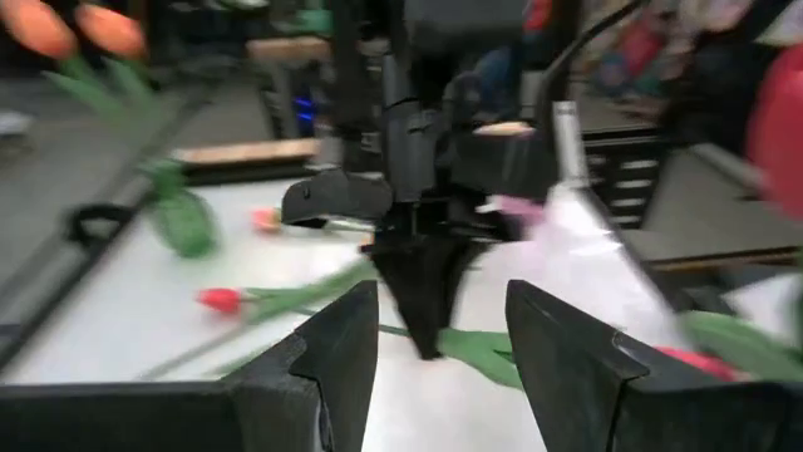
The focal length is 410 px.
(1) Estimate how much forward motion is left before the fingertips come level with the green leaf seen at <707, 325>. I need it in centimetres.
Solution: Approx. 23.6 centimetres.
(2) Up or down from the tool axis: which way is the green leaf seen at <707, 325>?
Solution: Down.
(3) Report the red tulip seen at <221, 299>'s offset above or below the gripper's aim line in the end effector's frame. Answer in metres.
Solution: Down by 0.183 metres.
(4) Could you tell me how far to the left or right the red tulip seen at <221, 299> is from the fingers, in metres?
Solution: Left by 0.228 metres.
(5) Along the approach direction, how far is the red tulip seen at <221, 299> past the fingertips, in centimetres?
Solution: Approx. 32.2 centimetres.
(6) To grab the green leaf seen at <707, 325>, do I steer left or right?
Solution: Right.
